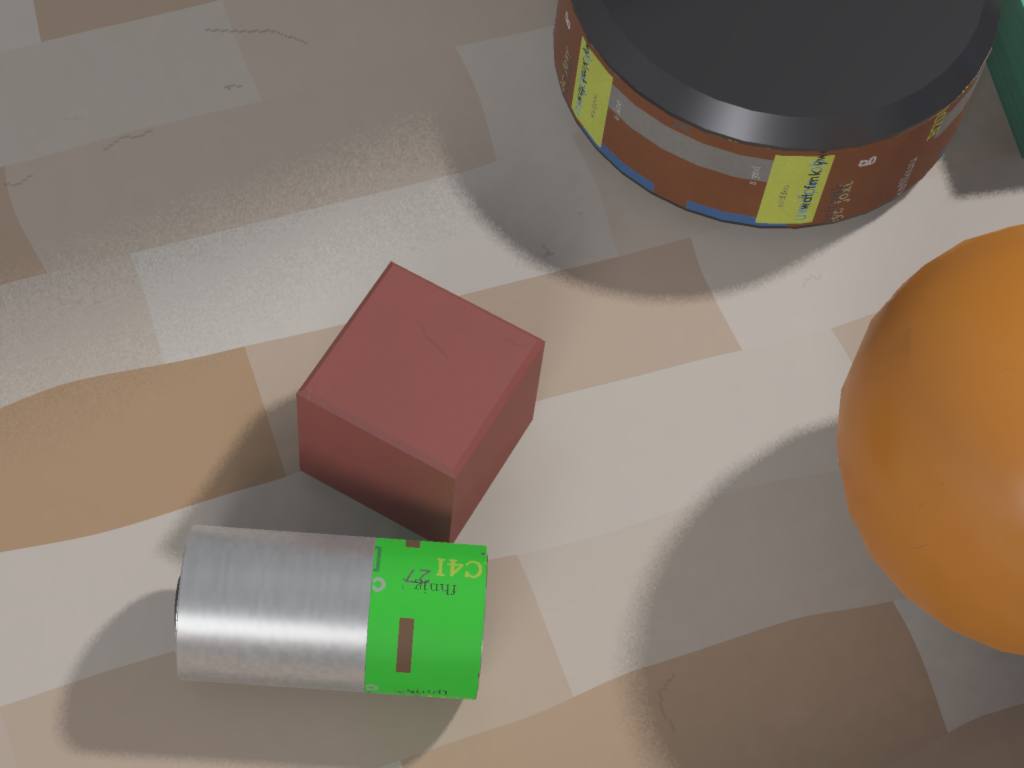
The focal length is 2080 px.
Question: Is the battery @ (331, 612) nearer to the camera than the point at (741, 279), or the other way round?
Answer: The battery @ (331, 612)

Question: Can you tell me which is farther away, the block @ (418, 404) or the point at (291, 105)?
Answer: The point at (291, 105)

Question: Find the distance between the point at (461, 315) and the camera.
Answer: Approximately 36.0 cm

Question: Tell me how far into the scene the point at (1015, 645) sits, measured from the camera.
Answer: Approximately 34.0 cm

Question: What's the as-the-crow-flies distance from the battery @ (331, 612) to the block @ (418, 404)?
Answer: Approximately 3.8 cm

